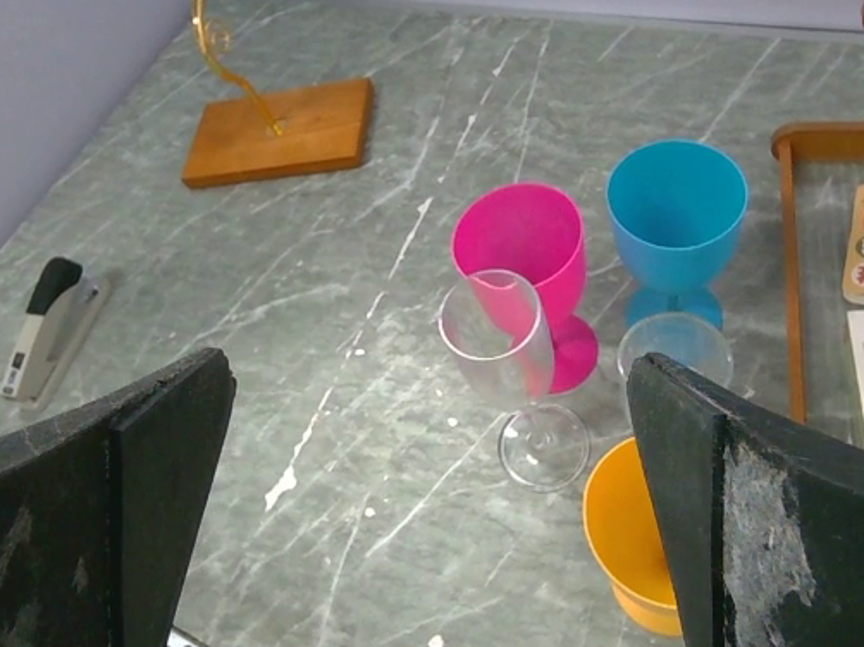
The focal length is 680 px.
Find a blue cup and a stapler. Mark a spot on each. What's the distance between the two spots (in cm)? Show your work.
Blue cup: at (677, 193), depth ≈ 45.9 cm
Stapler: at (69, 296), depth ≈ 68.3 cm
Offset in the image plane ≈ 54.8 cm
Depth offset = 68.3 − 45.9 = 22.4 cm
Distance = √(offset in the image plane² + depth offset²) = √(54.8² + 22.4²) = 59.2 cm
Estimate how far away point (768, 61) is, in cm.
66.4
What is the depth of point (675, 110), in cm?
66.0
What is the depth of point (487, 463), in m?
0.521
